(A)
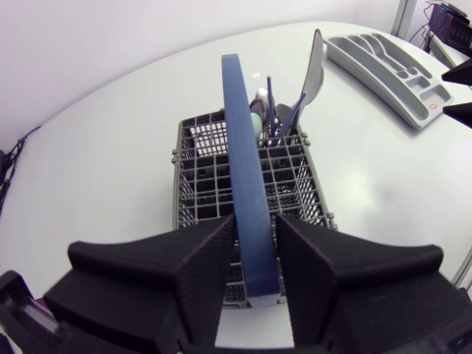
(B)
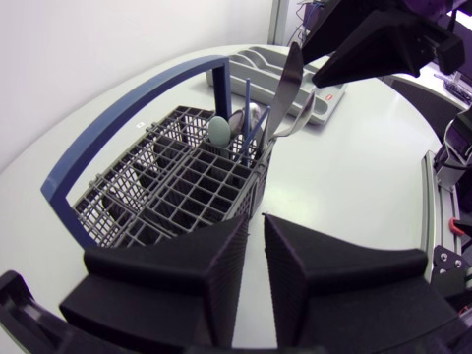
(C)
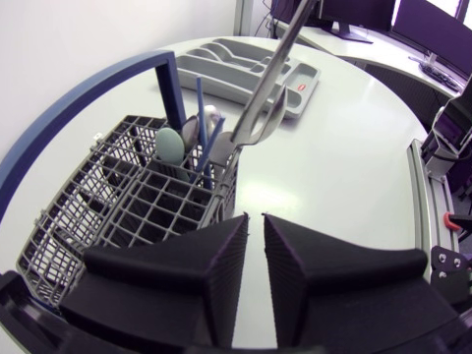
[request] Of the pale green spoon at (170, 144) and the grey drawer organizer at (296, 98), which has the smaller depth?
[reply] The pale green spoon.
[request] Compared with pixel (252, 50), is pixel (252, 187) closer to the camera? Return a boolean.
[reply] True
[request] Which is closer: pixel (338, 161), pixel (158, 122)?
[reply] Pixel (158, 122).
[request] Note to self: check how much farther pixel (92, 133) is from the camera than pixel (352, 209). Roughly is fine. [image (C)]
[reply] Roughly 9 centimeters.
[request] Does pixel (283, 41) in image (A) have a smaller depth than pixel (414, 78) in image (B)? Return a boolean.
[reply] True
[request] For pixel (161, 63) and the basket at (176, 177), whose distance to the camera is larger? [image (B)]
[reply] Pixel (161, 63).
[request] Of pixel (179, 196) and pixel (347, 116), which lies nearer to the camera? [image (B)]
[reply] Pixel (179, 196).
